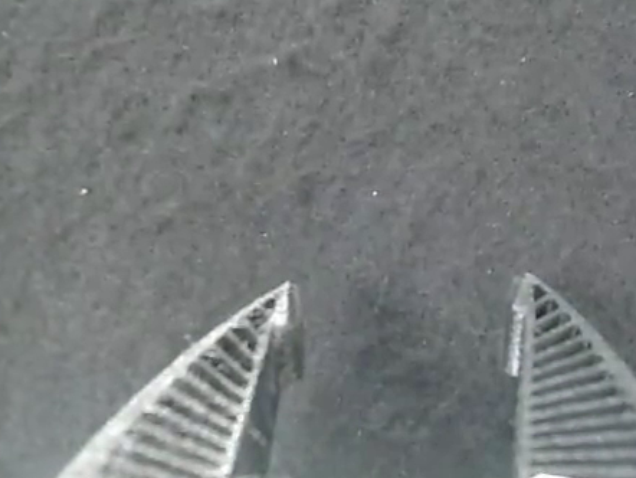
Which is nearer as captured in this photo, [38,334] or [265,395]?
[265,395]

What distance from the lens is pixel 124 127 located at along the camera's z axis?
0.150 metres

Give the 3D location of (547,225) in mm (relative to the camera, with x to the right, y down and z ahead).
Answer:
(53, -3, 147)

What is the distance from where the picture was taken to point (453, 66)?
0.152 m

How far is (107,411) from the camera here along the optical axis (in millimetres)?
142

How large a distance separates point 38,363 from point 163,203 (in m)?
0.042

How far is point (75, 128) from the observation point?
0.150 meters

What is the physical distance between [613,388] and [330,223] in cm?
7.1

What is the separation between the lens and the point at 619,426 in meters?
0.091

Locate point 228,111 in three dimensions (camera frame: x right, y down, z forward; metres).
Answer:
(-0.020, -0.029, 0.150)

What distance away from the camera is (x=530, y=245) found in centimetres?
14.6

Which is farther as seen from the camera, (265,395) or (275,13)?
(275,13)

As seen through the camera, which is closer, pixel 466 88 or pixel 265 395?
pixel 265 395

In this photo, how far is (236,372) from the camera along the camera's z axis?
105mm

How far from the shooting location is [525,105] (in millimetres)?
151

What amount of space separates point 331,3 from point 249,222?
56 mm

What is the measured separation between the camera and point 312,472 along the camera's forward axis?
0.460 ft

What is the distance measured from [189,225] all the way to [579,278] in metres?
0.088

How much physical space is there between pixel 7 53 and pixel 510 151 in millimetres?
116

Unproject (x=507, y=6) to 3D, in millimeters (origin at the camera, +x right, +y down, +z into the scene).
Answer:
(46, -56, 154)
